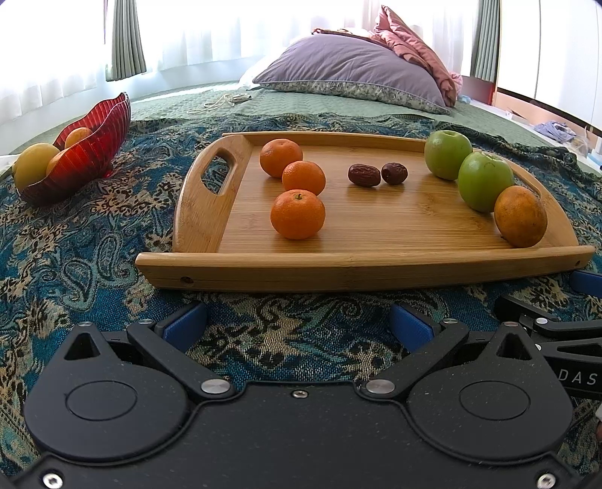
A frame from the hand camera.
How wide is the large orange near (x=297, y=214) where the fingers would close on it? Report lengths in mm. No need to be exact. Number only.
36
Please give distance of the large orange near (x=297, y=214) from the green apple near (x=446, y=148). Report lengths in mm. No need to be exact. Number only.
189
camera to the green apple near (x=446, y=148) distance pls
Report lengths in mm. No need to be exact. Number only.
254
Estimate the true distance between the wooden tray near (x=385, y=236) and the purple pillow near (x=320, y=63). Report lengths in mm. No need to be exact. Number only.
865
